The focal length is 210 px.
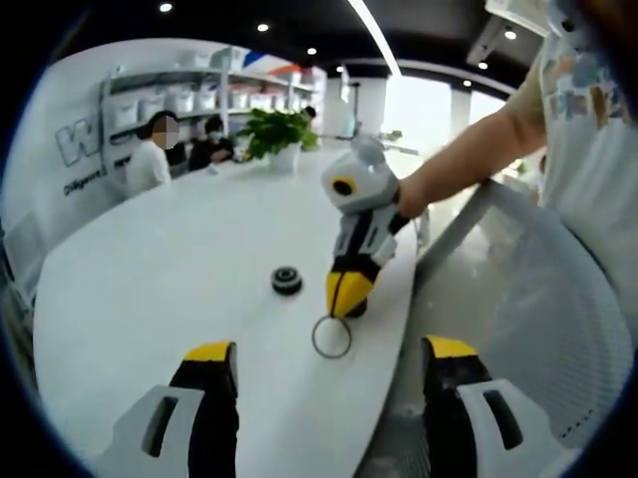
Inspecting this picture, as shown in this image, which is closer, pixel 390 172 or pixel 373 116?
pixel 390 172

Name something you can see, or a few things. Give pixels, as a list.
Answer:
- ring [333,338]
- mesh chair [538,300]

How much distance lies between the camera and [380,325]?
0.241 meters

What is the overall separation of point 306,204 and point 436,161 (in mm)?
365

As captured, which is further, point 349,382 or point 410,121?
point 410,121

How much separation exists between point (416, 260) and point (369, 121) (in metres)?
5.141

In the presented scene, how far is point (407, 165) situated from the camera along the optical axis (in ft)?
3.966

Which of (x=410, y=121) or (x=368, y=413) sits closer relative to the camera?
(x=368, y=413)

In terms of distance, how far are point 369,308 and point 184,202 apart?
0.666 meters

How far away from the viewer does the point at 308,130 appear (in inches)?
33.32

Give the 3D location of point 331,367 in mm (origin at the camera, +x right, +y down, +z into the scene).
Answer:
(6, 128, 193)

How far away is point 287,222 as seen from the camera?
18.44 inches

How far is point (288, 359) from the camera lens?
0.199 meters

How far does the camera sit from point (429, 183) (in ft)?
0.886

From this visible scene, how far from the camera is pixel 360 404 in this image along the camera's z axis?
15.7cm

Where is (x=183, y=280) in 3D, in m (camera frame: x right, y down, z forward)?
(-0.232, 0.058, 0.289)

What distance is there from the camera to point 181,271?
307 millimetres

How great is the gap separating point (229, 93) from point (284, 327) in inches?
111.97
